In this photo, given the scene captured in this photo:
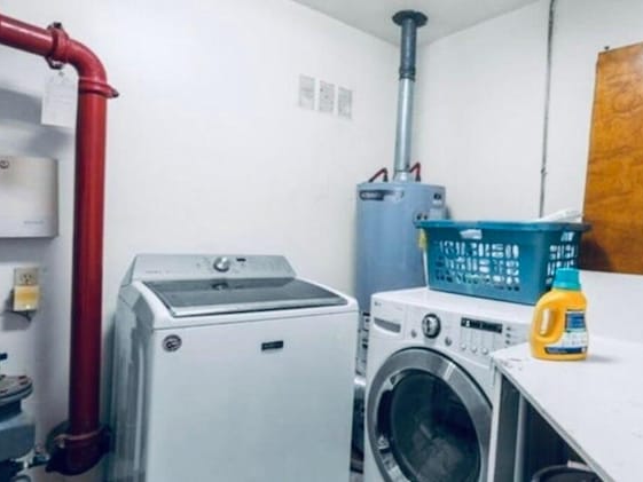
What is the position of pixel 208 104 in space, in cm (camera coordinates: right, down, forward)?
(-52, -63, 208)

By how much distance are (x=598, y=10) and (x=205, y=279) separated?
2.12 meters

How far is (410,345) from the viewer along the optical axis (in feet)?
5.32

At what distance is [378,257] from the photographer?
7.77ft

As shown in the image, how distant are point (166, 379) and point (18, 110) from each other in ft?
3.70

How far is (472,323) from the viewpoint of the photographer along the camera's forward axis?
1.46 metres

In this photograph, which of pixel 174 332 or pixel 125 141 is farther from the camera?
pixel 125 141

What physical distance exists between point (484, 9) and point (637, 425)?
222 centimetres

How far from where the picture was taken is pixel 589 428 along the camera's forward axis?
78cm

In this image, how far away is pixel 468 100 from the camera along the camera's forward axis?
2.56 metres

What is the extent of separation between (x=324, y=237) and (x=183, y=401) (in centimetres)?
132

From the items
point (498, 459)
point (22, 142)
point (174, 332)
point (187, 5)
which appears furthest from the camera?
point (187, 5)

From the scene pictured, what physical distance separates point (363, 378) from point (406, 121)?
1.42m

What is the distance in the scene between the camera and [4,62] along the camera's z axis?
63.5 inches

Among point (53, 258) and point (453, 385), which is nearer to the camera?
point (453, 385)

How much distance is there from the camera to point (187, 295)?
1566 mm

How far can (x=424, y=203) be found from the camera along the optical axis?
92.1 inches

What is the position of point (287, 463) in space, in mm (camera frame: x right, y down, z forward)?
(-124, 808, 1633)

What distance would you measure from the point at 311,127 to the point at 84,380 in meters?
1.59

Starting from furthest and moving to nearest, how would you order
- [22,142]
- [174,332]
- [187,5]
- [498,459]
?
[187,5]
[22,142]
[174,332]
[498,459]

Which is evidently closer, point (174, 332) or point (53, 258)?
point (174, 332)

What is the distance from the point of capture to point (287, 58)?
231 cm

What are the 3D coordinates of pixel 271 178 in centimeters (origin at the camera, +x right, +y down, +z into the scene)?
(-26, -32, 230)
